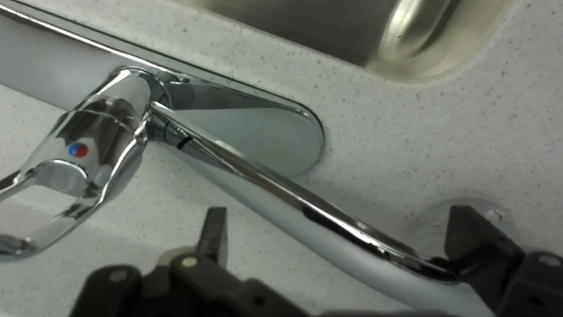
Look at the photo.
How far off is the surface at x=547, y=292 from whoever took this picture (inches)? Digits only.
3.8
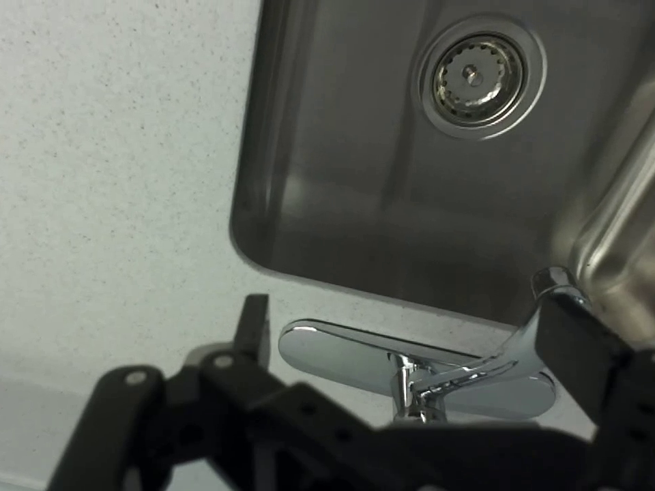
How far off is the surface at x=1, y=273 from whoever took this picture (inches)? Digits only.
17.5
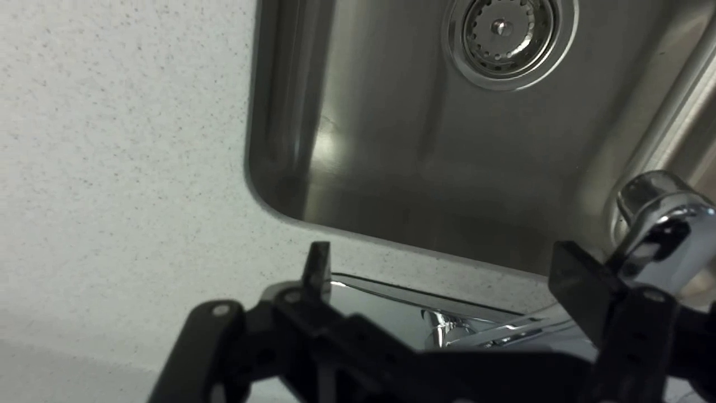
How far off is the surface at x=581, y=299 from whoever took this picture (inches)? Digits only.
5.4
